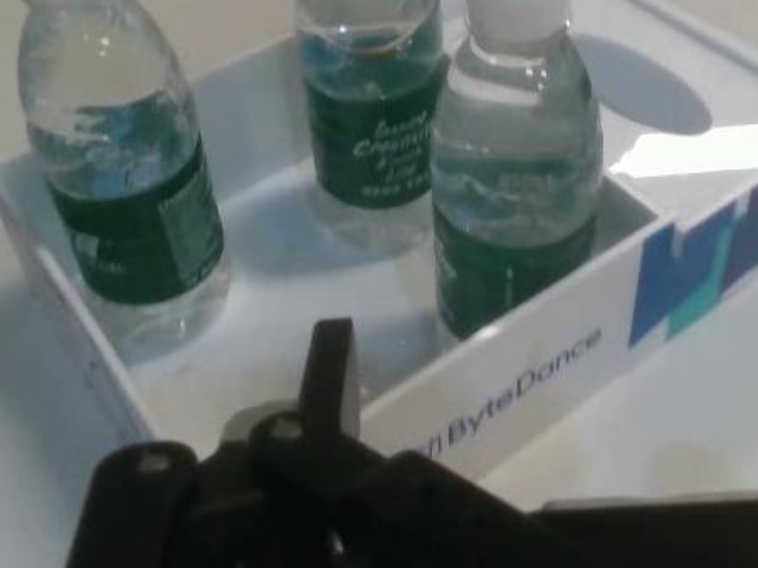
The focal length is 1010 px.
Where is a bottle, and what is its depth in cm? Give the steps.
Location: (516, 126)
Opposite edges: (434, 139), (600, 139)
Size in pixels = 600 - 434 = 166 px
Real size: about 5.5 cm
Distance = focal length * real size / size in pixels = 1010 * 5.5 / 166 = 33.5 cm
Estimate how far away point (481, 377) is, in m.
0.35
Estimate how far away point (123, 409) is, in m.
0.36
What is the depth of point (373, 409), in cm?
31.7
